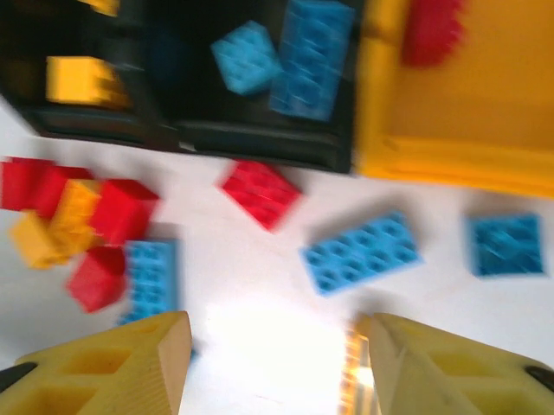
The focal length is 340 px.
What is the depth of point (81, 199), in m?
0.256
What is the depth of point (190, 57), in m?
0.212
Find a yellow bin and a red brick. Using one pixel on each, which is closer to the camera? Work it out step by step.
Yellow bin: at (450, 129), depth ≈ 19.5 cm
Red brick: at (260, 192), depth ≈ 21.7 cm
Comparison: 19.5 < 21.7
Closer: yellow bin
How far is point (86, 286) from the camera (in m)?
0.249
